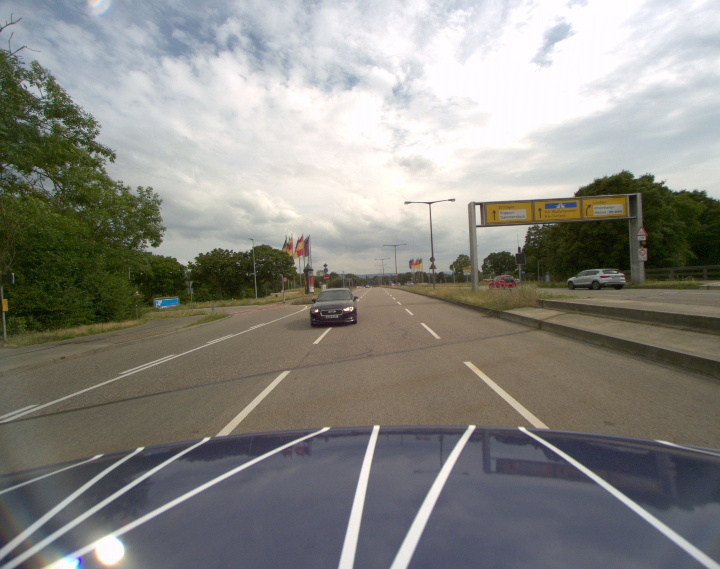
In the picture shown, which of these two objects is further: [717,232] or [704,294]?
[717,232]

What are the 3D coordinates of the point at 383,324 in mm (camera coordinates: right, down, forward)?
(989, 1608, 11392)

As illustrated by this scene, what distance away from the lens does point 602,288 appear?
62.8 feet

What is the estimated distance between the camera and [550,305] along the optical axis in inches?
402

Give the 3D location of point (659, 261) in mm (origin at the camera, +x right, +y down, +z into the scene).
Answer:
(33116, -2543, 29022)

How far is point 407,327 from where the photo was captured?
1121 cm

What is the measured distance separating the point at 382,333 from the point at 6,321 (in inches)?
585

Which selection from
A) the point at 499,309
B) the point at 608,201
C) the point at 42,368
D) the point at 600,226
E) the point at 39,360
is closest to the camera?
the point at 42,368

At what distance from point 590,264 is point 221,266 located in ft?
216

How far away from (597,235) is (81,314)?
4092 cm

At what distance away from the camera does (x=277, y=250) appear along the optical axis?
69928 millimetres

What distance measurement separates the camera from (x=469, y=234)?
21069 millimetres

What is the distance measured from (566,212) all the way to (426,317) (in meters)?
15.2

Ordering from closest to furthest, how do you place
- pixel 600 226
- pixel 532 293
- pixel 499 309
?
pixel 499 309 < pixel 532 293 < pixel 600 226

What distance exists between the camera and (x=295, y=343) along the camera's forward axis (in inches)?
332

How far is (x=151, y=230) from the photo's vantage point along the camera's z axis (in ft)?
65.9

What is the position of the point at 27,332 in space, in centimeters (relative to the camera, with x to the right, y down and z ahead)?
(-1287, 188, 1184)

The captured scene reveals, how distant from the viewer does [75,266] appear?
13550mm

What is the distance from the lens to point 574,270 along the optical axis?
112ft

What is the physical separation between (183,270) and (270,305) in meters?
39.3

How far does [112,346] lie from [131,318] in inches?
367

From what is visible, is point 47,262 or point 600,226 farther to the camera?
point 600,226

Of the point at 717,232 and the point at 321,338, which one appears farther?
the point at 717,232
